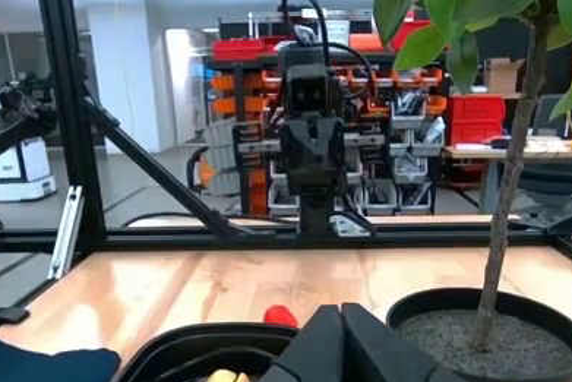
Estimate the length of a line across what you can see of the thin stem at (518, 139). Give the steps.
Physical size ≈ 19.6 cm
Opposite edges: (476, 350), (543, 17)
Apparent size = sqrt((543 - 476)^2 + (350 - 17)^2) = 340 px
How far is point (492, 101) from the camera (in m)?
2.401
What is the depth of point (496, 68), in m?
3.023
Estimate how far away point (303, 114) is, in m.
0.565
